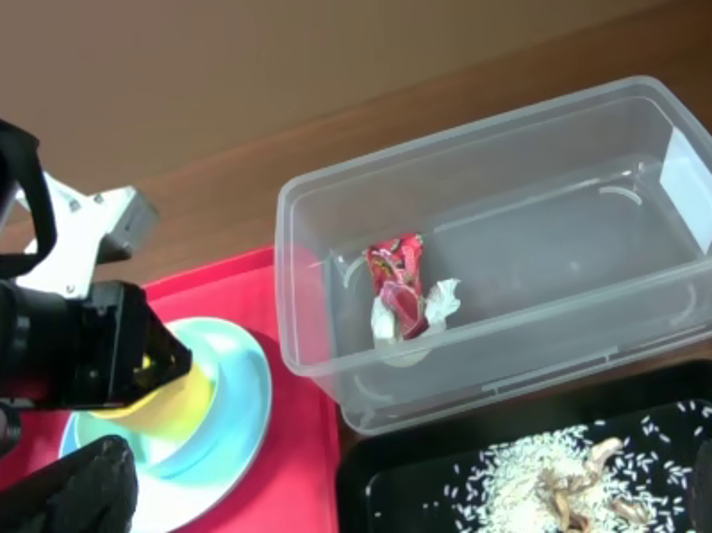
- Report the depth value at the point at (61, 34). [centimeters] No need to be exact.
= 59
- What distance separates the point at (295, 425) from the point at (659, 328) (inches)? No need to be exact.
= 11
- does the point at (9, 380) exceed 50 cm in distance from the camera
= No.
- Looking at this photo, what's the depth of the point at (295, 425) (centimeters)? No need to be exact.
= 46
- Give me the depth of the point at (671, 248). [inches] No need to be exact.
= 17
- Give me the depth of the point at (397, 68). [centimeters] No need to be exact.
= 66
